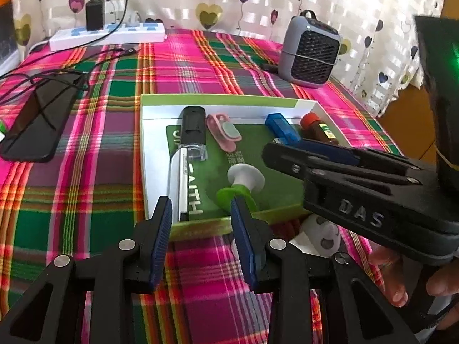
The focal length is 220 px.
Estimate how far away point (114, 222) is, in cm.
15.9
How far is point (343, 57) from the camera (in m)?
0.62
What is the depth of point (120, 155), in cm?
20.4
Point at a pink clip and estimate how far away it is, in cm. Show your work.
Position in the image: (222, 129)
Endpoints: (212, 114), (236, 148)
Apparent span = sqrt((236 - 212)^2 + (148 - 114)^2) = 42 px
Real span ≈ 4.4 cm
Depth = focal length * real span / apparent span = 220 * 4.4 / 42 = 23.0 cm
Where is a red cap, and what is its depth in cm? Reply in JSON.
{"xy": [309, 118], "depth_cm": 25.7}
